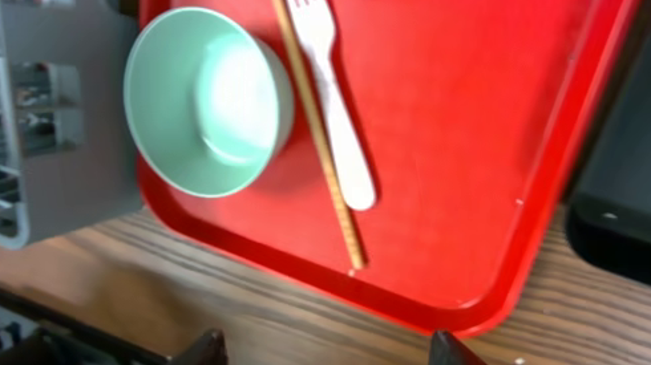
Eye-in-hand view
Checking: how far is the surface at x=102, y=53 from my camera right now, in centimeters?
Answer:
31.4
quick check: the surface at x=619, y=157 or the surface at x=282, y=74 closer to cam?
Answer:
surface at x=619, y=157
Which of these is closer to the viewer: the surface at x=15, y=166 or the surface at x=242, y=215?
Answer:
surface at x=15, y=166
Estimate depth: the surface at x=443, y=60. In centimeters, please.
Answer:
25.5
How far is the surface at x=242, y=215 to the surface at x=15, y=166, in centimeters?
Answer:
15.4
Range to the surface at x=36, y=72, in centimeters?
Answer:
28.5
Give me the direct distance from the surface at x=443, y=60 to the surface at x=102, y=53. In centimeters, please.
Answer:
23.9
